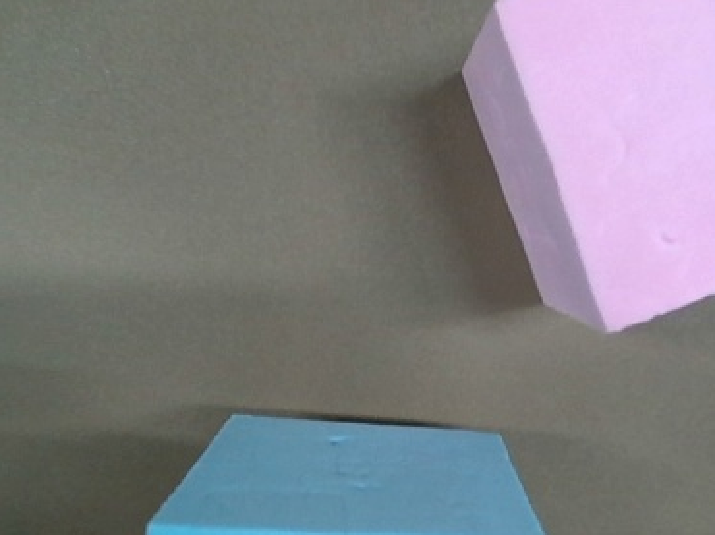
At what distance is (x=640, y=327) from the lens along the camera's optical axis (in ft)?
0.610

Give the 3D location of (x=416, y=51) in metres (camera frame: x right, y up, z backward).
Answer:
(0.015, 0.053, -0.185)

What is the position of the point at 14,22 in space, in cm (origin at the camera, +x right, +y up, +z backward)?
(-8.5, 6.1, -19.3)

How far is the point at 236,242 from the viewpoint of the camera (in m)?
0.192

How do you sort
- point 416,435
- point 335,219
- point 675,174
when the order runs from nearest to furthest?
point 675,174, point 416,435, point 335,219

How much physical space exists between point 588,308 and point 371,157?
0.073m

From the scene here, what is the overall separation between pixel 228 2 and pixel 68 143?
54mm

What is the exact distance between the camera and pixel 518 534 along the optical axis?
0.113 metres

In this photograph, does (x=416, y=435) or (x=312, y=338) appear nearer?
(x=416, y=435)

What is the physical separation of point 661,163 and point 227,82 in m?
0.109

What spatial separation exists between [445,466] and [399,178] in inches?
2.99

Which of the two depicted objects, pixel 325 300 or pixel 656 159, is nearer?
pixel 656 159

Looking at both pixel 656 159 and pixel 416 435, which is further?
pixel 416 435

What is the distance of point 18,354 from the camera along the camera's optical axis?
198 mm

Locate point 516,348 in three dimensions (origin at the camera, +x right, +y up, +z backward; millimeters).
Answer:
(41, -21, -188)

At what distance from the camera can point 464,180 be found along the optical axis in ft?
0.609

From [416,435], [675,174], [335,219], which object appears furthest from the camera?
[335,219]

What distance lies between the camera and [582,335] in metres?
0.187

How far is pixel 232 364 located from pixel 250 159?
0.171ft

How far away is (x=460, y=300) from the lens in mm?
188

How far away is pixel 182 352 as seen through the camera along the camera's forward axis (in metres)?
0.194

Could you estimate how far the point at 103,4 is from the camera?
0.627 ft

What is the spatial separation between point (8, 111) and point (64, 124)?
0.015 m
